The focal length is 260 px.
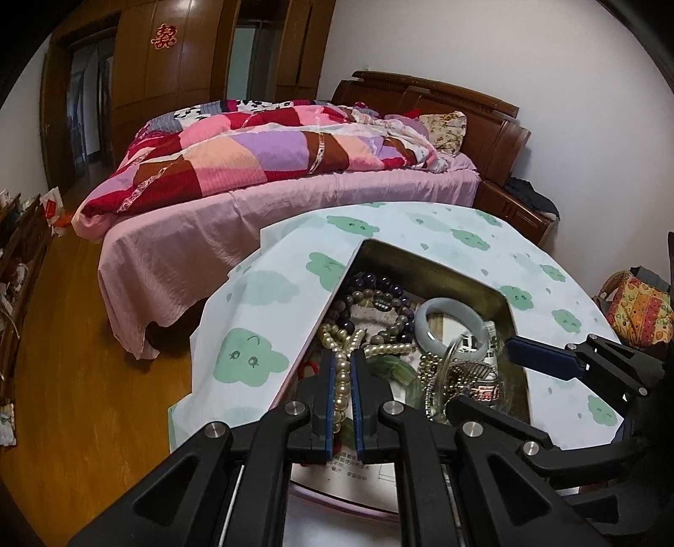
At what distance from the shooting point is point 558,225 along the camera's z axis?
1297 mm

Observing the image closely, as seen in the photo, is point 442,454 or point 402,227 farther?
point 402,227

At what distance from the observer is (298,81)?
97.63 inches

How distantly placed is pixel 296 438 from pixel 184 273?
72.5cm

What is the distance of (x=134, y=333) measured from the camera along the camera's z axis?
0.606 m

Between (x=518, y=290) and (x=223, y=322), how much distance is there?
354 millimetres

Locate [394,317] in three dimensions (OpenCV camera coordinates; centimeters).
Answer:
(4.7, 2.4, 21.7)

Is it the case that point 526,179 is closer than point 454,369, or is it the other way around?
point 454,369

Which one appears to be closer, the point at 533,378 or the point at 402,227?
the point at 533,378

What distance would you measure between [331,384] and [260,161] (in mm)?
771

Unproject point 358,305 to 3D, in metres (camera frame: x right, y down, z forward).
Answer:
(0.016, 0.013, 0.221)

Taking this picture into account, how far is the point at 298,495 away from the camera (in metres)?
0.075

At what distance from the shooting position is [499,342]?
19.4 centimetres

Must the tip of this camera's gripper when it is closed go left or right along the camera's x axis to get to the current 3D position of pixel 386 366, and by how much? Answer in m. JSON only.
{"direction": "right", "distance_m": 0.032}

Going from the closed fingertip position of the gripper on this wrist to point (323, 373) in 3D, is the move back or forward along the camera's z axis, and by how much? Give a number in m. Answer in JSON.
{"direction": "back", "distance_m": 0.032}

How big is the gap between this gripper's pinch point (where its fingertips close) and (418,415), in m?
0.063

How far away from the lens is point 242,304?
0.199 meters

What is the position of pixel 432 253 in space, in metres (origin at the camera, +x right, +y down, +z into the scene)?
(0.118, -0.047, 0.313)

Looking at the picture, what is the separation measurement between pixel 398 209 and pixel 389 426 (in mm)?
351

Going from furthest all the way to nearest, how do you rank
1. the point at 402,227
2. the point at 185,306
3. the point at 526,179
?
the point at 526,179, the point at 185,306, the point at 402,227

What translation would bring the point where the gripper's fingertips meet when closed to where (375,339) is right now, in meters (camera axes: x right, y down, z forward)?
(0.024, -0.002, 0.040)

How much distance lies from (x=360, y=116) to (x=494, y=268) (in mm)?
1538

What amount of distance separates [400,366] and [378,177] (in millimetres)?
950

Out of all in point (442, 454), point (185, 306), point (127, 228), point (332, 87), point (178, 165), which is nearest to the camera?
point (442, 454)

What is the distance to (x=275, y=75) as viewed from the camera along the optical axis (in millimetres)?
2213

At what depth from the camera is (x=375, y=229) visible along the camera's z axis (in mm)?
319

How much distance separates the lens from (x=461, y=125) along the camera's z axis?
4.521 feet
